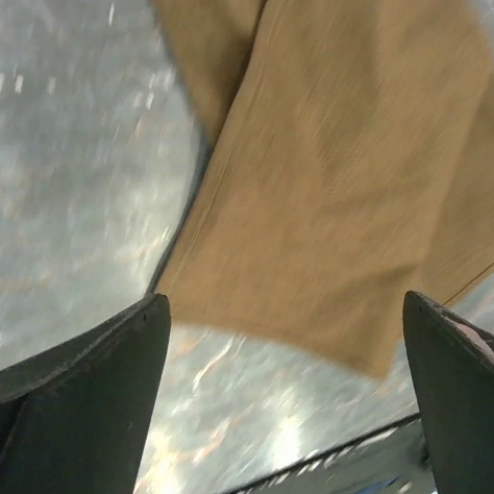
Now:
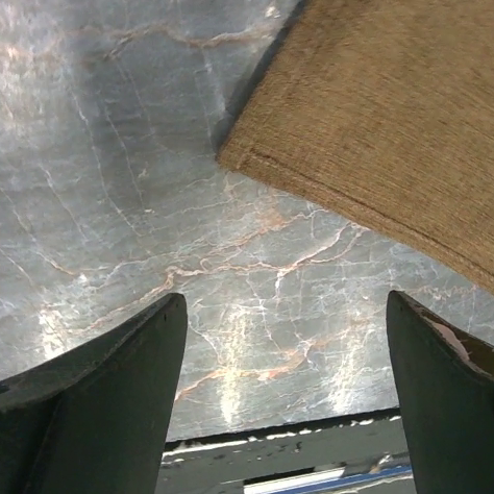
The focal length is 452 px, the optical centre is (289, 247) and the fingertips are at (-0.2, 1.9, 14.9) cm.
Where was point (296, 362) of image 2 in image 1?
[220, 438]
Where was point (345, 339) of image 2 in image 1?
[251, 414]
